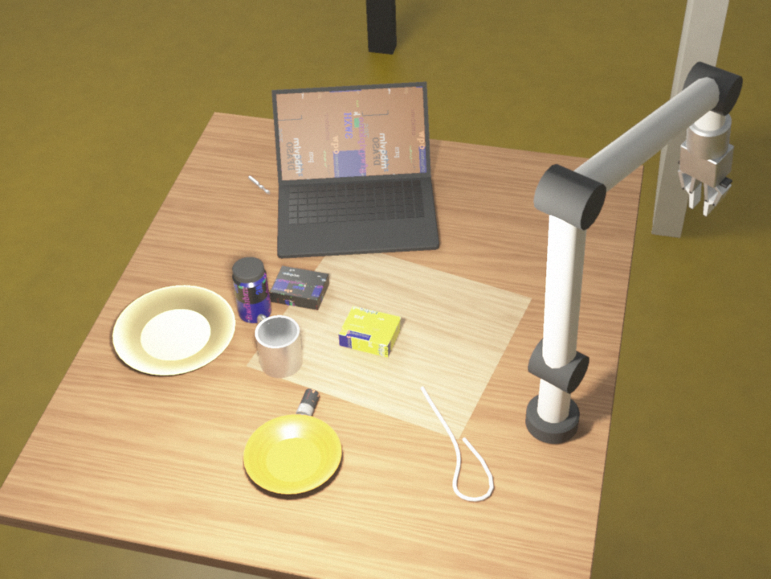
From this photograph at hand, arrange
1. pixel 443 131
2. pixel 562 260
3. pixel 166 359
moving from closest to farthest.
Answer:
pixel 562 260 < pixel 166 359 < pixel 443 131

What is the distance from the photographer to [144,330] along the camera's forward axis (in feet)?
6.738

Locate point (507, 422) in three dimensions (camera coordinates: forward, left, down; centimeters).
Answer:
(188.9, -20.1, 21.8)

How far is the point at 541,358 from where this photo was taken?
1759 mm

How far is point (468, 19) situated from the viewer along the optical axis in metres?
4.467

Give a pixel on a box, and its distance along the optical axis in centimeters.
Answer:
[369, 331], 199.9 centimeters

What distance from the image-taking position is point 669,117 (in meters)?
1.678

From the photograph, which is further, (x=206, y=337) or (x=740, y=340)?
(x=740, y=340)

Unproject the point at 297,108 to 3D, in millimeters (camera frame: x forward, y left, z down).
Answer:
(2290, 175, -359)

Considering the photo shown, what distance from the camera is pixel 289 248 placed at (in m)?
2.183

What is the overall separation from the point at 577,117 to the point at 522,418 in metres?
2.307

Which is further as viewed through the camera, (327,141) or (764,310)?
(764,310)

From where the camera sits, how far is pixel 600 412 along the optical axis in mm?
1899

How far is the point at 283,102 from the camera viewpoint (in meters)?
2.287

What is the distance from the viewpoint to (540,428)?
1837 millimetres

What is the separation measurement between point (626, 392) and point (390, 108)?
1.234 m

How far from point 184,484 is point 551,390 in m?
0.596

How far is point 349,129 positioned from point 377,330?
0.493 meters
